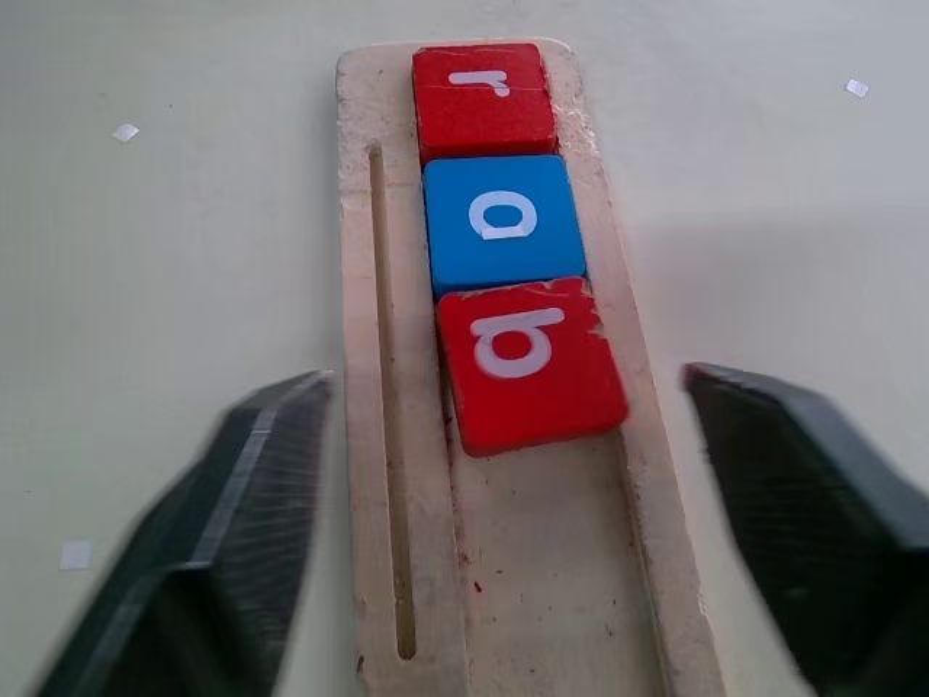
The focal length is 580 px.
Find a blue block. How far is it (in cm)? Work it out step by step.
Location: (501, 218)
Edge pixels: (428, 230), (573, 207)
Span in the image = √((573 − 428)² + (230 − 207)²) = 147 px
Physical span ≈ 3.2 cm
Depth = focal length × physical span ÷ span in the image = 580 × 3.2 ÷ 147 = 12.6 cm
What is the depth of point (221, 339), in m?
0.118
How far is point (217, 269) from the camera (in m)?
0.125
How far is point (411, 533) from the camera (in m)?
0.101
